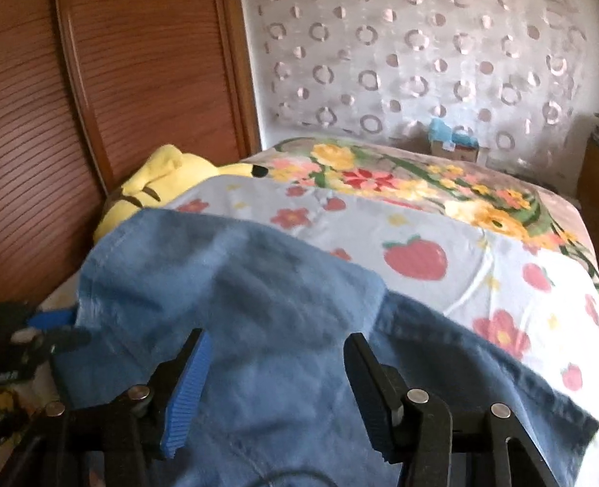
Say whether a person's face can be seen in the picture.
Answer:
No, no face is visible.
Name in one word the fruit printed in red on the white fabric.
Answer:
Strawberry
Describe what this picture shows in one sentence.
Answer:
Black gripper jaws are held in front of a piece of blue denim on a bed with strawberry and floral bedding, with a yellow plush toy and brown wooden doors behind.
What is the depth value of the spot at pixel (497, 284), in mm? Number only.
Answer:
281
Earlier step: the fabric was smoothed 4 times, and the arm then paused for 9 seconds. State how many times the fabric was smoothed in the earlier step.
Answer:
4 times
